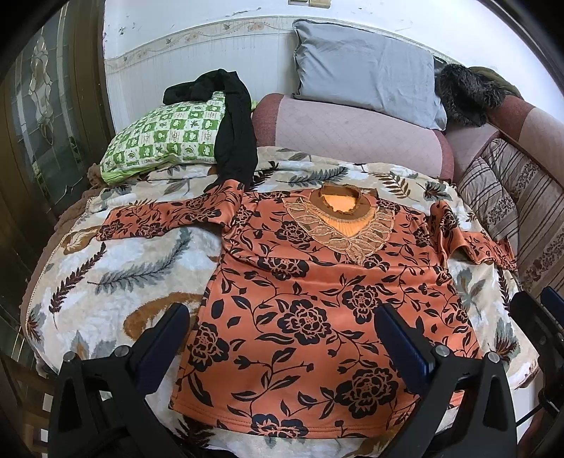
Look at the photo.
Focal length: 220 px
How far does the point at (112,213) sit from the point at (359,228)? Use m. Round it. 0.63 m.
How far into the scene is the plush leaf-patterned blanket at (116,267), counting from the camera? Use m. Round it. 0.34 m.
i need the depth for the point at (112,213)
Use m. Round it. 0.45 m.
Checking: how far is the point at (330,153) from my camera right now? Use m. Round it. 0.65 m.
